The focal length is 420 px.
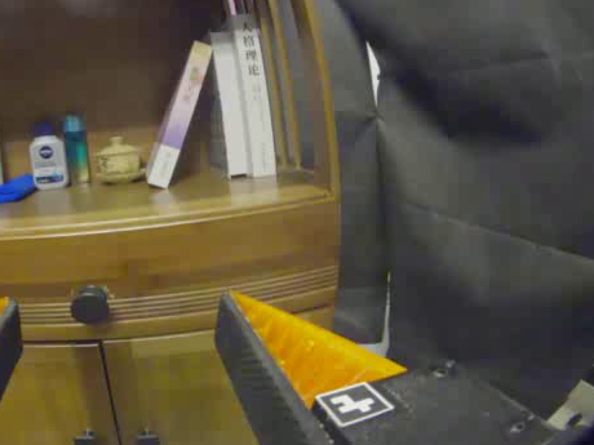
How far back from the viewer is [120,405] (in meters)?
0.43

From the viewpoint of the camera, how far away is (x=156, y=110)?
681mm

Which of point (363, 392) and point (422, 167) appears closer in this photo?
point (363, 392)

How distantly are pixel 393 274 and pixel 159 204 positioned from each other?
2.760ft

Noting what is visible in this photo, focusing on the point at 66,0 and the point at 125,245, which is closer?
the point at 125,245

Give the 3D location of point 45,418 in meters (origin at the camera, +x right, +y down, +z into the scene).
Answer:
(-0.263, 0.305, 0.399)

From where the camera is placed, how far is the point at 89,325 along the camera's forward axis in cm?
39.1

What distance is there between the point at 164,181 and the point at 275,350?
489mm

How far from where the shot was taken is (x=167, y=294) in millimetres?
413

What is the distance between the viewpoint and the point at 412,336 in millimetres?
1076

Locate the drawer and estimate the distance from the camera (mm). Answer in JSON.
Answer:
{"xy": [107, 265], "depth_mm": 384}

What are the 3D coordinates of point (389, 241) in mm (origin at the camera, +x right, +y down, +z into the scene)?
(268, 72, 1159)

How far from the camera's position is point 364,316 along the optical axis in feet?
4.04

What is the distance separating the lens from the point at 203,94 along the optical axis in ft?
2.18

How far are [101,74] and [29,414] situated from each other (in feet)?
2.12

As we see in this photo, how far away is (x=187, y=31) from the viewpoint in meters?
0.67

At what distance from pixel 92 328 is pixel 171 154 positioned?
0.976ft

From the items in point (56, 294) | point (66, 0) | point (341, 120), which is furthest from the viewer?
point (341, 120)
